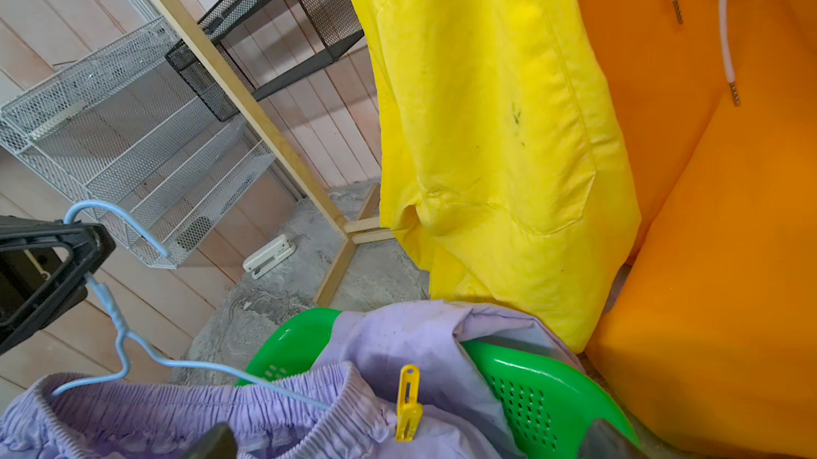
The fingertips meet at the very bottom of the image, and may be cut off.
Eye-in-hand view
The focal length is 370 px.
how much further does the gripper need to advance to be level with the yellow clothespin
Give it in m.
0.107 meters
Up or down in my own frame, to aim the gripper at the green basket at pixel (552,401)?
down
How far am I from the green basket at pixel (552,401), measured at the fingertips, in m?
0.192 meters
